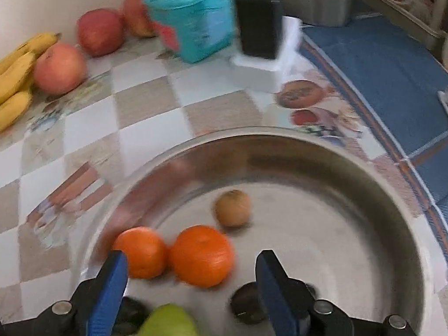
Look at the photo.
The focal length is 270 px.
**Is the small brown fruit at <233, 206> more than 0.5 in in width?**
yes

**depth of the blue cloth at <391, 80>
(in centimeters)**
Looks like 22.2 cm.

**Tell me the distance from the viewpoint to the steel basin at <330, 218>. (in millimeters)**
The camera is 174 mm from the steel basin at <330, 218>.

